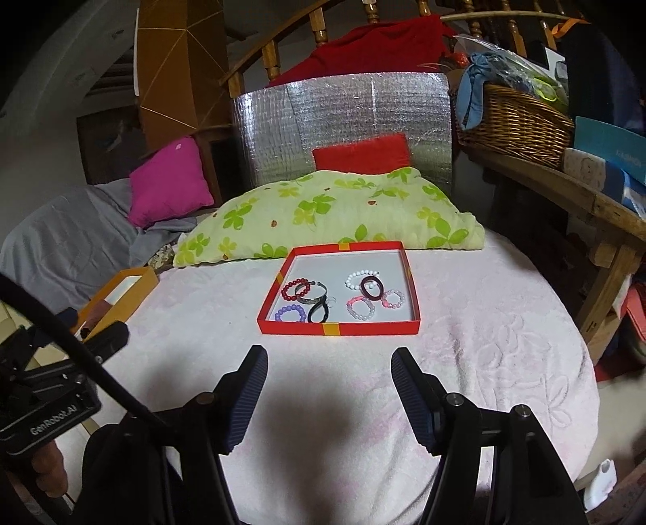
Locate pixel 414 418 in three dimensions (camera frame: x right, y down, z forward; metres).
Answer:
(0.033, 0.051, 0.081)

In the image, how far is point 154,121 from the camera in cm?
80.3

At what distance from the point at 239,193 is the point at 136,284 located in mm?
794

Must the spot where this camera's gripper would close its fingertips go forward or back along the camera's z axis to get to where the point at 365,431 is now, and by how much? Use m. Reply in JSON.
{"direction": "forward", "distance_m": 0.129}

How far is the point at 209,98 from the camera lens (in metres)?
0.839

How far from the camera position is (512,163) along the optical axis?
18.91 inches

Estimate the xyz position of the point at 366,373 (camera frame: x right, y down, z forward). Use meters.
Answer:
(0.054, 0.123, 0.326)

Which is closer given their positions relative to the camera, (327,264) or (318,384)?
(318,384)

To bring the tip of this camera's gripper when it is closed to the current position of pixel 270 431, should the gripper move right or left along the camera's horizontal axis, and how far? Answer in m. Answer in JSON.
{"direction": "left", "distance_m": 0.074}

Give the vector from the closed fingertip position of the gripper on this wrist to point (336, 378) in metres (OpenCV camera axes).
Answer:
(0.011, 0.093, 0.199)

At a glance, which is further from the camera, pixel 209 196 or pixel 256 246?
pixel 209 196

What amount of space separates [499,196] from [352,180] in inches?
29.61

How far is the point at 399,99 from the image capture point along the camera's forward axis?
2.599ft

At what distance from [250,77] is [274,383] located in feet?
4.580

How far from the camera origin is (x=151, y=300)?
571mm

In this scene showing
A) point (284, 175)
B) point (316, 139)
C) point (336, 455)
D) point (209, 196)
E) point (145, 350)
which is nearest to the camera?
point (336, 455)

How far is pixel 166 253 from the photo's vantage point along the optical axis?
0.710 meters

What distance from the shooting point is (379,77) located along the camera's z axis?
74.8cm

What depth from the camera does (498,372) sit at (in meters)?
0.282

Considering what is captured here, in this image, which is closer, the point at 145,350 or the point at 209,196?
the point at 145,350

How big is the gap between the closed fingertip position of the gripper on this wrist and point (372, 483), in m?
0.204

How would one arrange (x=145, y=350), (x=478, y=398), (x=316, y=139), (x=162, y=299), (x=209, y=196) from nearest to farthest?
(x=478, y=398) < (x=145, y=350) < (x=162, y=299) < (x=209, y=196) < (x=316, y=139)

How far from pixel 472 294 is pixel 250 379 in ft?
1.517

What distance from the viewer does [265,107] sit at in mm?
917

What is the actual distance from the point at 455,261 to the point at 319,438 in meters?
0.476

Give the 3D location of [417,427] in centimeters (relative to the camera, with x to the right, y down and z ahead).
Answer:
(3.3, 5.3, 7.7)

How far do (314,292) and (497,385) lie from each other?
365 millimetres
